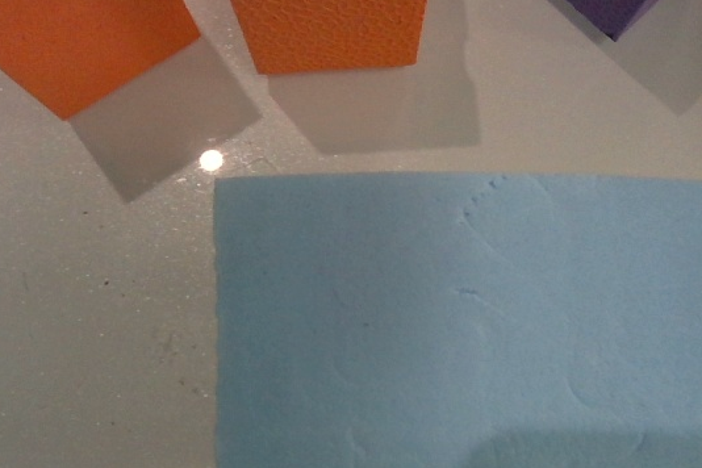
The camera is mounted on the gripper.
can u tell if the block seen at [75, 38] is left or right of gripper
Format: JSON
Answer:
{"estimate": "left"}
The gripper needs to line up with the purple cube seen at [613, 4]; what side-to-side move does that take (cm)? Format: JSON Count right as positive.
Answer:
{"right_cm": 8.0}
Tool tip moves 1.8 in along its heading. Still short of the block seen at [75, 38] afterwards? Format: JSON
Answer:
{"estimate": true}
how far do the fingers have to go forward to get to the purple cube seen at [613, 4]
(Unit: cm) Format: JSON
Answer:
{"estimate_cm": 14.6}
